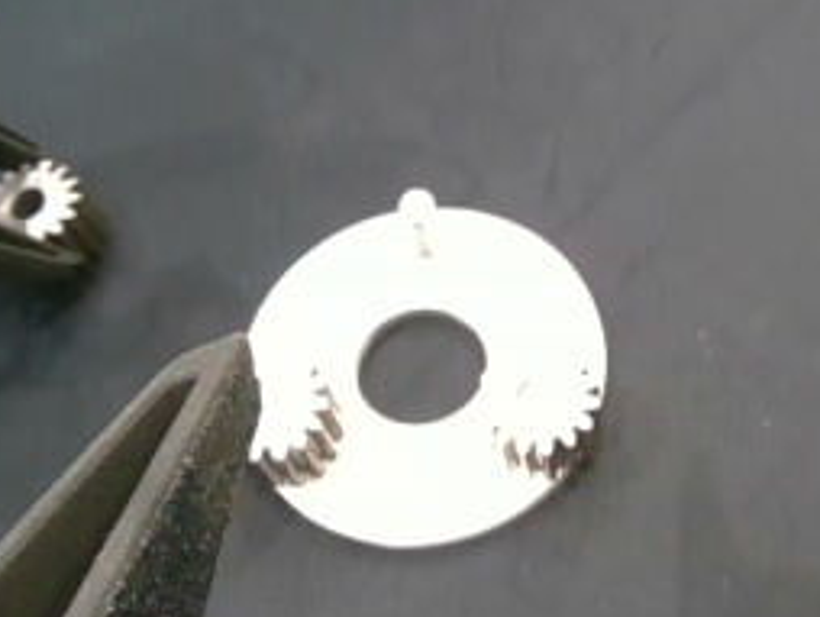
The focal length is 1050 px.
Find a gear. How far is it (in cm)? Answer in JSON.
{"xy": [301, 415], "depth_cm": 37.2}
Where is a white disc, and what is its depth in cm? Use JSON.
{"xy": [418, 489], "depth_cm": 37.2}
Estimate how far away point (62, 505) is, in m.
0.09
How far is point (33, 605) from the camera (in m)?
0.09
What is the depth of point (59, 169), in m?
0.41
